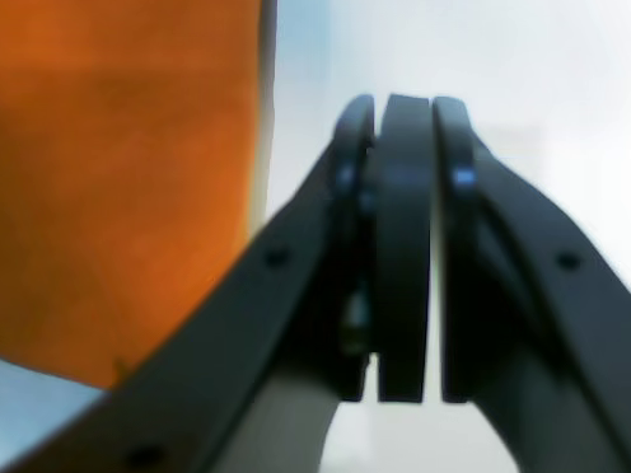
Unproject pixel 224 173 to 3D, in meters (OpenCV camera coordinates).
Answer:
(-0.025, -0.018, 0.205)

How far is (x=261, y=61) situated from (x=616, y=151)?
10.2 cm

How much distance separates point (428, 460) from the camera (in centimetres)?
22.8

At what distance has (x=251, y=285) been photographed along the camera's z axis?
0.265 feet

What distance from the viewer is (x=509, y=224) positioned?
0.086 meters

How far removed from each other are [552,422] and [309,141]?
5.58 inches

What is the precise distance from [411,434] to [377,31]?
127mm

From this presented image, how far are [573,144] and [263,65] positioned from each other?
8.9 centimetres

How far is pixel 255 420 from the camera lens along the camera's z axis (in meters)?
0.066

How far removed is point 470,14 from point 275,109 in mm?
61

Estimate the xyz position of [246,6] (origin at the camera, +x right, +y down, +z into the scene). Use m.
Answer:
(-0.018, -0.062, 0.189)

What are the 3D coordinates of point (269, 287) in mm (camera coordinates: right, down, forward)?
(-5, 6, 80)

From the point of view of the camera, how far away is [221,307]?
7.8 cm

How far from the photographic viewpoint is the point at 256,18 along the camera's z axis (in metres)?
0.190

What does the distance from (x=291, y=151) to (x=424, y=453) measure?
10.6 centimetres

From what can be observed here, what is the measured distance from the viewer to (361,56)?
7.56 inches

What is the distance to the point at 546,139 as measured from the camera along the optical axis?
0.185 meters

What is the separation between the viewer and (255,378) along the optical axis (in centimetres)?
6.7
